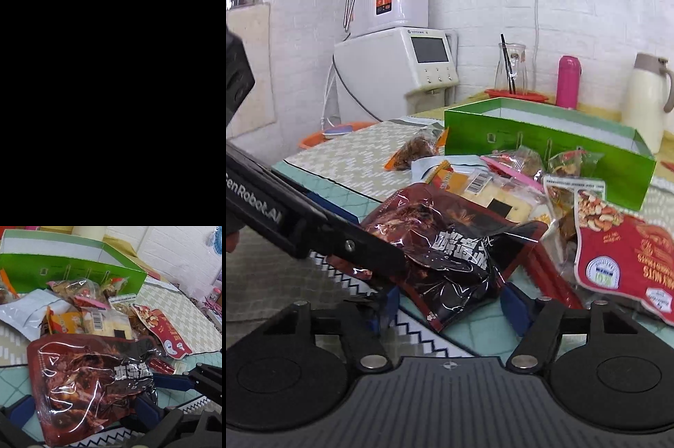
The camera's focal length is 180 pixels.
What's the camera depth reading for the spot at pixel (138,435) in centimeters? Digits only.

16.0

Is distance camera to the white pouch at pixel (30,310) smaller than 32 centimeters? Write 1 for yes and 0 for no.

1

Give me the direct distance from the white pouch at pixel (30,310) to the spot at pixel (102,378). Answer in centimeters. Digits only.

11.6

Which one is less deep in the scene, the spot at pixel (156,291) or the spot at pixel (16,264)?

spot at pixel (16,264)

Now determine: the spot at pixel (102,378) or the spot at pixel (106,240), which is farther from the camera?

spot at pixel (106,240)

